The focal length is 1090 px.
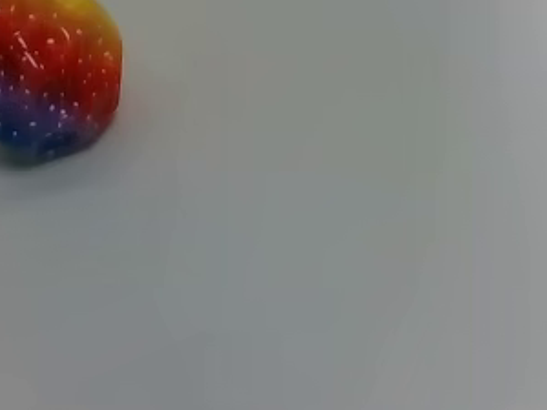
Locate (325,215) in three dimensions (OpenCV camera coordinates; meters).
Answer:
(0.019, 0.004, 0.398)

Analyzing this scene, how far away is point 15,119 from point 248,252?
96 millimetres

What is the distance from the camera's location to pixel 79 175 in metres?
0.427

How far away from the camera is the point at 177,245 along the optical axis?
401 mm

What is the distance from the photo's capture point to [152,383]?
14.64 inches

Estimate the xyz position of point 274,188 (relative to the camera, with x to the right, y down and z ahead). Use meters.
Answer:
(0.000, -0.006, 0.409)

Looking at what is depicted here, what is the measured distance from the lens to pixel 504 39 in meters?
0.431

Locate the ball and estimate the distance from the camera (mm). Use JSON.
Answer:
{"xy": [33, 66], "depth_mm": 389}

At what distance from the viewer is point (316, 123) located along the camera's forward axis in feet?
1.387

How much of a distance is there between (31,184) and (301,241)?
0.362 feet

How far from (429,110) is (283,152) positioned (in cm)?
5.8

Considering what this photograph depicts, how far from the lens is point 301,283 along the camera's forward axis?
15.12 inches

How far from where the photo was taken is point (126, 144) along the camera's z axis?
0.431 meters

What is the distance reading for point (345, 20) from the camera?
0.450 meters

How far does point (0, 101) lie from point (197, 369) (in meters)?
0.118
